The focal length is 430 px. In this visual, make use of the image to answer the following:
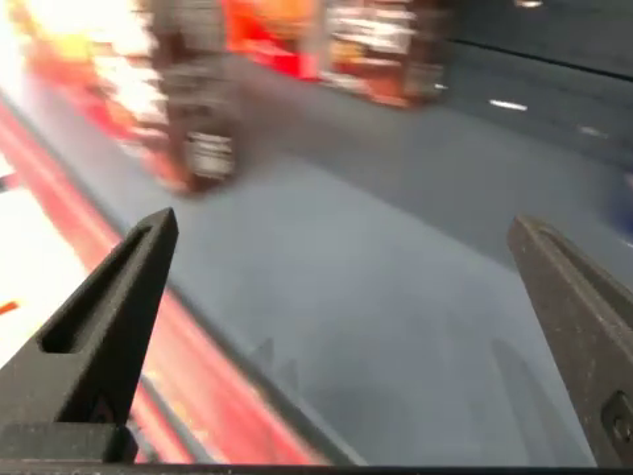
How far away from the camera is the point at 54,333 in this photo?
0.256 ft

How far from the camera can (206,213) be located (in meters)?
0.277

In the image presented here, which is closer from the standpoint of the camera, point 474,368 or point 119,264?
point 119,264

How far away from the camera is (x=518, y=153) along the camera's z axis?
325 mm

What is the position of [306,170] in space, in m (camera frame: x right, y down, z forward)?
(-0.007, -0.049, 0.314)

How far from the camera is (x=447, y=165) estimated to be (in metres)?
0.316

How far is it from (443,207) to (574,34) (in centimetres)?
16.7

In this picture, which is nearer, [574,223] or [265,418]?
[265,418]

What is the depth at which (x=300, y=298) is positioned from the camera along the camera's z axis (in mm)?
225

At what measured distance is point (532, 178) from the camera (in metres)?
0.299

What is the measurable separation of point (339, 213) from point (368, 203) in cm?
2.2

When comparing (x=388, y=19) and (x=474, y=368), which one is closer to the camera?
(x=474, y=368)

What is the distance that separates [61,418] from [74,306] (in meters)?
0.026

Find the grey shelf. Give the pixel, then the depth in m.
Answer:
(422,304), 0.221 m

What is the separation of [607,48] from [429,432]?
0.958 feet

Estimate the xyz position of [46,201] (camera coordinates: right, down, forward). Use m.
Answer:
(-0.200, -0.027, 0.316)

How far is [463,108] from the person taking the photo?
385mm

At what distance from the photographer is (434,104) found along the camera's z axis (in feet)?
1.294
